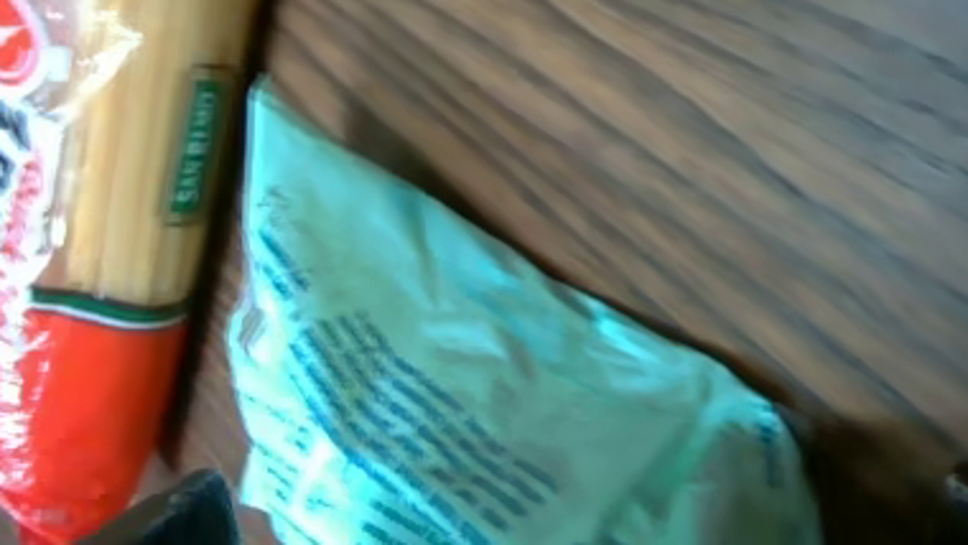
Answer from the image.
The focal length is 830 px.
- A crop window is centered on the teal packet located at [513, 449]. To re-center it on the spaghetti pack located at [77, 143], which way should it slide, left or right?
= left
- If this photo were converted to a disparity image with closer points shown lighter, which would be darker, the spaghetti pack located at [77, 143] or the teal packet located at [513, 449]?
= the spaghetti pack
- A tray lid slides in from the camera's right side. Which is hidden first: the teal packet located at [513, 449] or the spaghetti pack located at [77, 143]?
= the teal packet
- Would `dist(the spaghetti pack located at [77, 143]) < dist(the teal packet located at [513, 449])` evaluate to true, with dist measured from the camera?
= no
